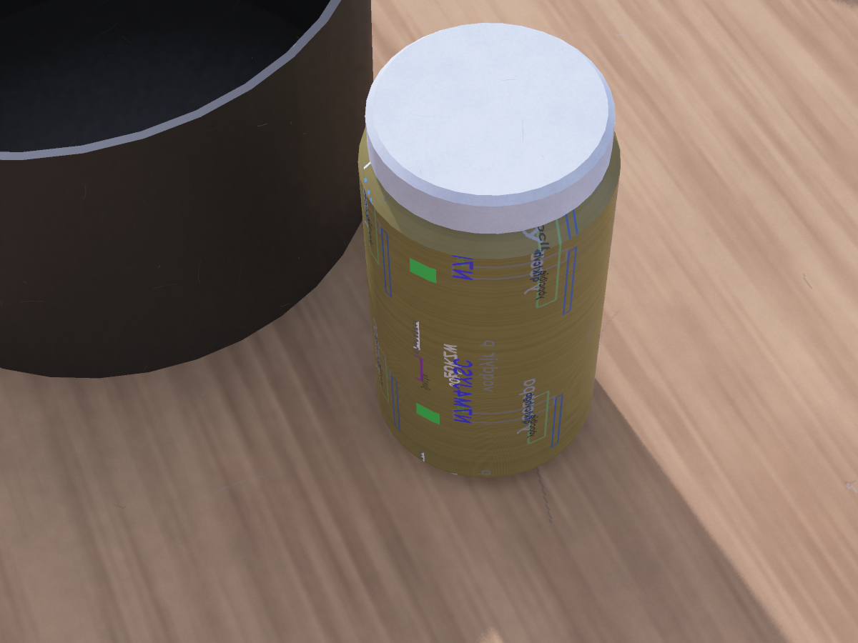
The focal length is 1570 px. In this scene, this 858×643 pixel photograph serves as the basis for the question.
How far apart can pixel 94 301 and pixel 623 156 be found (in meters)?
0.209

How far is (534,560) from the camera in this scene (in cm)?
49.1

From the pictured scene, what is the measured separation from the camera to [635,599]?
19.00 inches

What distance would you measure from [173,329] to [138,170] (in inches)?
3.22

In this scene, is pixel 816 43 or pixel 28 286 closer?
pixel 28 286

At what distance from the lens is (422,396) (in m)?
0.474

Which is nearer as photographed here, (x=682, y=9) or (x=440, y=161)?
(x=440, y=161)

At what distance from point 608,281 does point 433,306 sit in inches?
5.41

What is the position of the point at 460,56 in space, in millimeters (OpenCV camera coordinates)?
(8, -72, 425)

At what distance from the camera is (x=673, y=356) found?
0.535 m

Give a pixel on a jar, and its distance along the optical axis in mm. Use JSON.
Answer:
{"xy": [487, 243], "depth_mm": 409}

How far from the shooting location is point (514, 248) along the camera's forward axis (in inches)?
16.11

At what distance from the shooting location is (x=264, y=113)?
18.35 inches

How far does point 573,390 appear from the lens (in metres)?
0.482

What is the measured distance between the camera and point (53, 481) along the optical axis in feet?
1.676

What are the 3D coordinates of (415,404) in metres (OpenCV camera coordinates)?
(-0.004, 0.025, 0.480)

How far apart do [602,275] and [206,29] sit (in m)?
0.248

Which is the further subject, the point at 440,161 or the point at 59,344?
the point at 59,344
